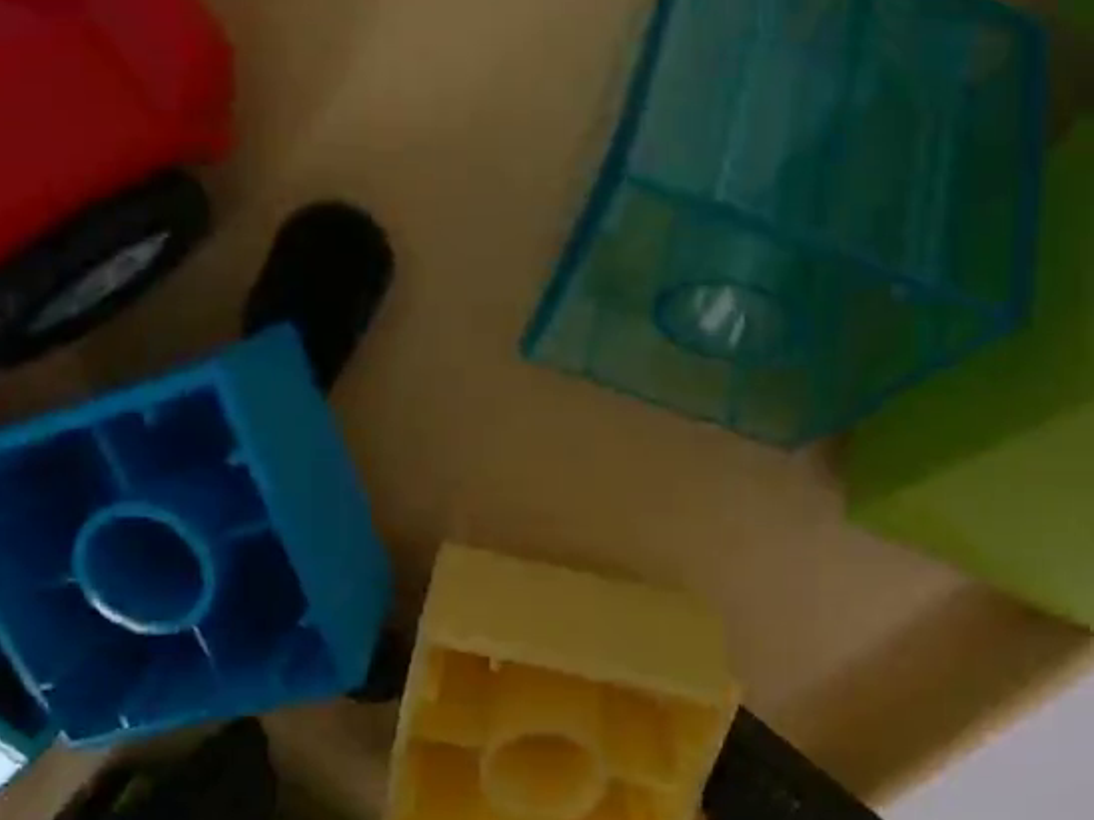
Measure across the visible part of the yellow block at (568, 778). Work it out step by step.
Actual size ≈ 3.1 cm
Edge pixels: (396, 740), (700, 807)
Apparent size = √((700 - 396)² + (807 - 740)²) = 311 px
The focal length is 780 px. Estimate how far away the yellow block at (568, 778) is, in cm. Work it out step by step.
Distance = focal length × actual size / apparent size = 780 × 3.1 / 311 = 7.8 cm
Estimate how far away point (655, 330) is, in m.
0.07
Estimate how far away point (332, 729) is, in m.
0.11
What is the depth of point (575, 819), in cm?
7.8
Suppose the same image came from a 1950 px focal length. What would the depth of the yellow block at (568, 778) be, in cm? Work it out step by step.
Distance = focal length × actual size / apparent size = 1950 × 3.1 / 311 = 19.4 cm
